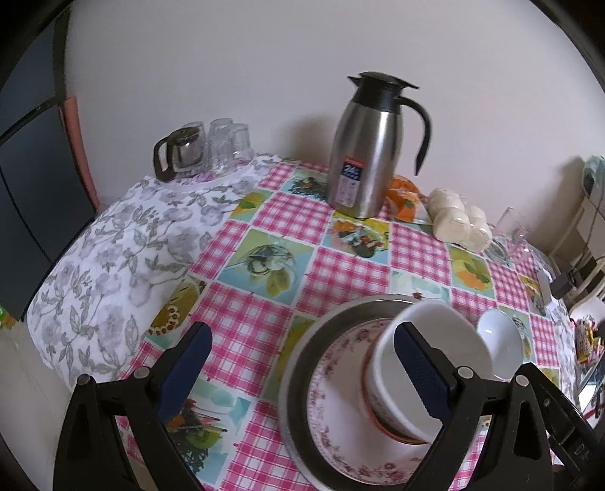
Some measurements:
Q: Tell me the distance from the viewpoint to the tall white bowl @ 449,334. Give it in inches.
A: 6.7 in
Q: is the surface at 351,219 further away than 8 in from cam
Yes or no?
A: yes
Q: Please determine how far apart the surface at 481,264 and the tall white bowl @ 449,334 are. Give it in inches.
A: 13.3 in
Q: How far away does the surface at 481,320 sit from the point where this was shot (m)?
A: 0.247 m
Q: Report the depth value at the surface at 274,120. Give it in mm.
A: 535 mm
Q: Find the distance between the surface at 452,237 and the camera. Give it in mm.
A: 401 mm
